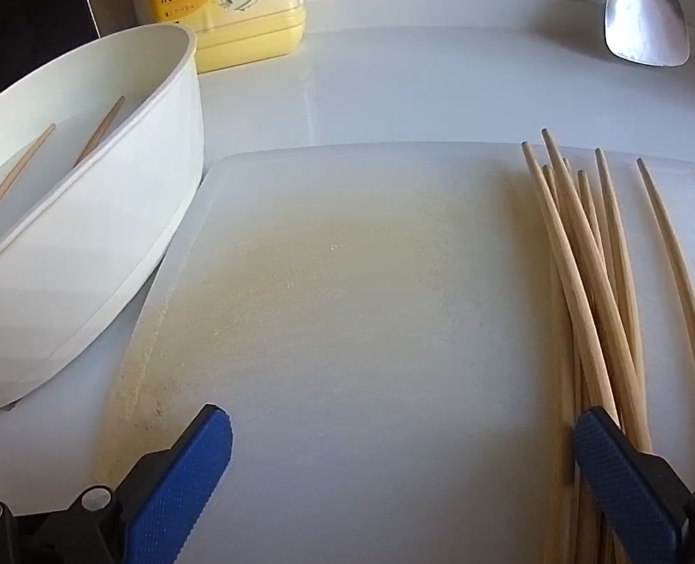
The surface at (202, 536) from the surface at (576, 113), distance? Answer: approx. 0.302 metres
Along the viewing direction, how far away is the surface at (231, 295)? Answer: approx. 0.166 metres
I'd like the distance from the camera to the surface at (56, 96). Answer: approx. 0.281 metres
Report the depth value at the surface at (576, 113). Answer: approx. 0.242 metres
what is distance of the surface at (650, 536) to the camera Answer: approx. 0.056 metres
Quick one: the surface at (260, 63) nearer the lens than the surface at (202, 536)? Return a boolean. Answer: false
What depth would a depth sensor at the camera report for the surface at (443, 222)? Answer: approx. 0.176 metres
The surface at (56, 96) from the surface at (260, 63), distance? Answer: approx. 0.186 metres
